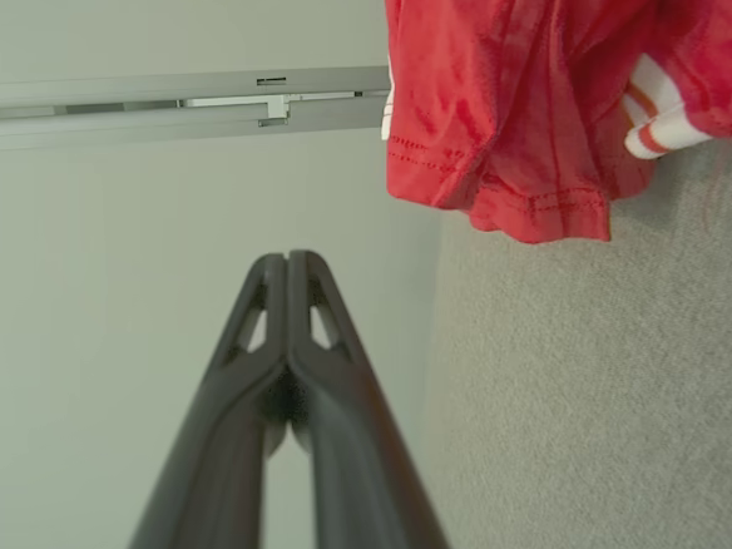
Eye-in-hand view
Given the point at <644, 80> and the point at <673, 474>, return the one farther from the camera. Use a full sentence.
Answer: Of the two, the point at <644, 80> and the point at <673, 474>, the farther is the point at <673, 474>.
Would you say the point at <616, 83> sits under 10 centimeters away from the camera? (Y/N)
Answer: N
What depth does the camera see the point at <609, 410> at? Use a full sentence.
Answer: The photo places the point at <609, 410> at a depth of 23.3 centimeters.
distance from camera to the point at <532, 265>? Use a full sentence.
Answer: As far as I can tell, the point at <532, 265> is 27.7 centimeters from the camera.
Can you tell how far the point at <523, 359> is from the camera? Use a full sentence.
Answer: Looking through the camera, the point at <523, 359> is about 29.5 centimeters away.
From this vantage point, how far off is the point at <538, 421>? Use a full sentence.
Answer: The z-distance from the camera to the point at <538, 421> is 28.6 centimeters.
